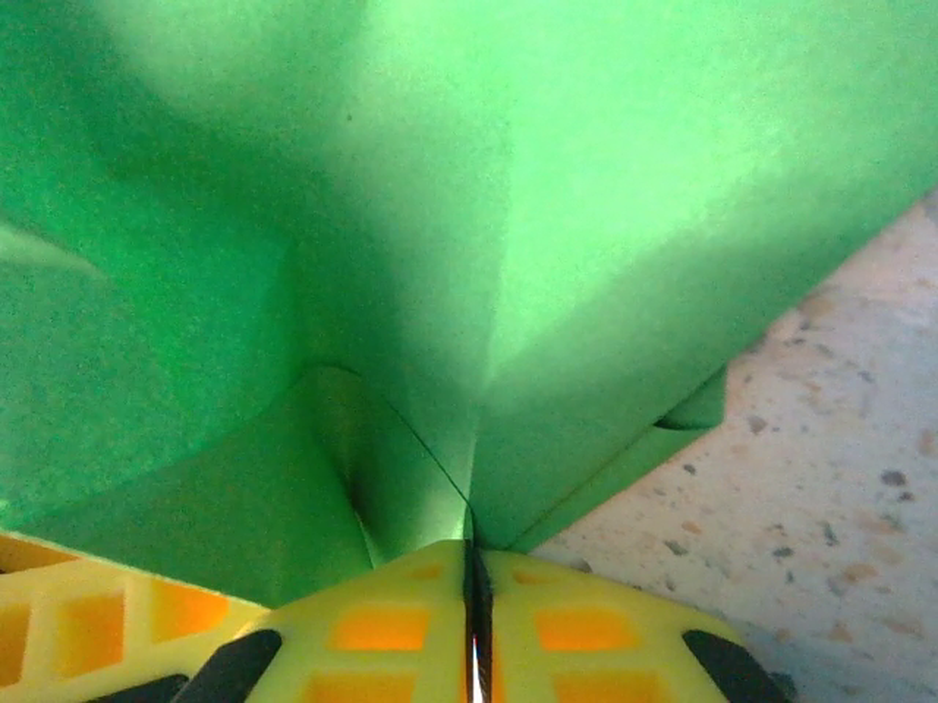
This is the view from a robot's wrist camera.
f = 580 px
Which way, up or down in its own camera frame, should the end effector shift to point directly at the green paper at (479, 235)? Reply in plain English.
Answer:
Up, toward the green paper at (479, 235).
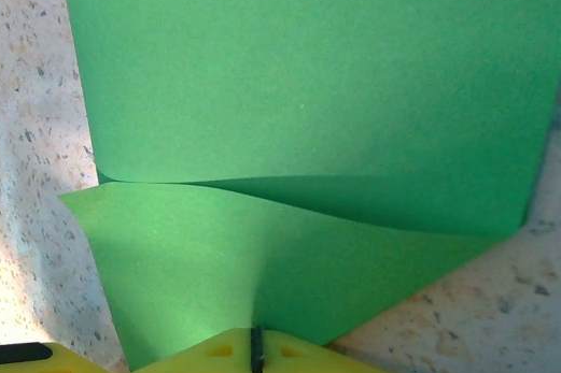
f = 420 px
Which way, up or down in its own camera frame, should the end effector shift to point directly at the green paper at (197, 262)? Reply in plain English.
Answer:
Up, toward the green paper at (197, 262).
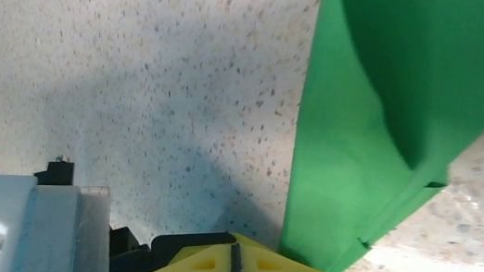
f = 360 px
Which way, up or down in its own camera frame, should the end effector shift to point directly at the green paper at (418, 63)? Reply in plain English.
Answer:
Up, toward the green paper.
